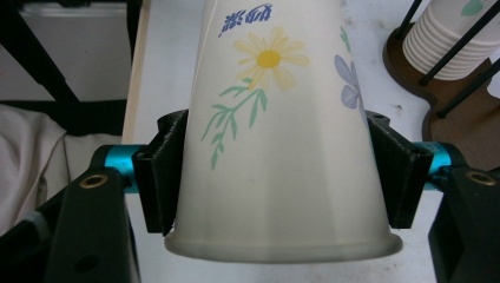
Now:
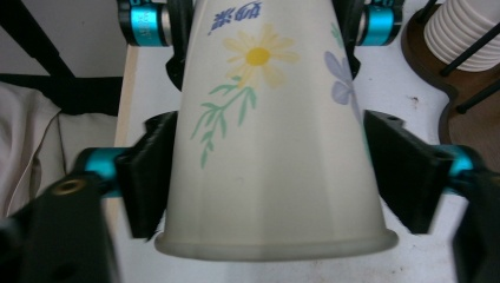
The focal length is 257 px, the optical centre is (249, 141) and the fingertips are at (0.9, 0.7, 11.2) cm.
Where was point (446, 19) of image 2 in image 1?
[420, 35]
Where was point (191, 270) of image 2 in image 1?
[197, 271]
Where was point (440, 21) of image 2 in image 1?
[415, 37]
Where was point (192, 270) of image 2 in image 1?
[198, 271]
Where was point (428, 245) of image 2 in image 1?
[418, 242]
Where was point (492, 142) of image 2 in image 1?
[471, 143]
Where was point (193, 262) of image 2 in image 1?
[201, 262]
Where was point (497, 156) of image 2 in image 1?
[476, 155]
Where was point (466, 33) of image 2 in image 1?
[438, 46]
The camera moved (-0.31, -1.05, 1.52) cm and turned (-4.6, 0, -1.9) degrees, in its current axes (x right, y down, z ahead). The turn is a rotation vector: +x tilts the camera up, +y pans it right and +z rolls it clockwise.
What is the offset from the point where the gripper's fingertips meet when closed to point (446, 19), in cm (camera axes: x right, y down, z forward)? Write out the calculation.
Same point in image 1: (420, 35)
Lens distortion: small
With the camera's turn undone = (420, 35) rotated by (4.6, 0, 1.9) degrees = (430, 16)
Disparity in x = 430 − 446 = -16 px
Pixels from centre = 430 − 249 = 181 px
Depth = (focal length × move right − pixels from centre × move ahead) / disparity = (257 × (-0.31) − 181 × 1.52) / (-16) = (-79.67 − 275.12) / (-16) = -354.79 / (-16) = 22.2 cm
Right of the camera ≈ 17.2 cm
Down from the camera ≈ -10.6 cm
From the fingertips = (right, down, depth) − fingertips = (17.2, -10.6, 22.2) − (0.9, 0.7, 11.2) = (16.3, -11.3, 11.0) cm
Between the fingers? no
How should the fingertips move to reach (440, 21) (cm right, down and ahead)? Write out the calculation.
Same point in image 1: (415, 37)
Lens distortion: small
With the camera's turn undone = (415, 37) rotated by (4.6, 0, 1.9) degrees = (425, 18)
Disparity in x = 425 − 440 = -15 px
Pixels from centre = 425 − 249 = 176 px
Depth = (focal length × move right − pixels from centre × move ahead) / disparity = (257 × (-0.31) − 176 × 1.52) / (-15) = (-79.67 − 267.52) / (-15) = -347.19 / (-15) = 23.1 cm
Right of the camera ≈ 17.3 cm
Down from the camera ≈ -10.9 cm
From the fingertips = (right, down, depth) − fingertips = (17.3, -10.9, 23.1) − (0.9, 0.7, 11.2) = (16.4, -11.6, 11.9) cm
Between the fingers? no
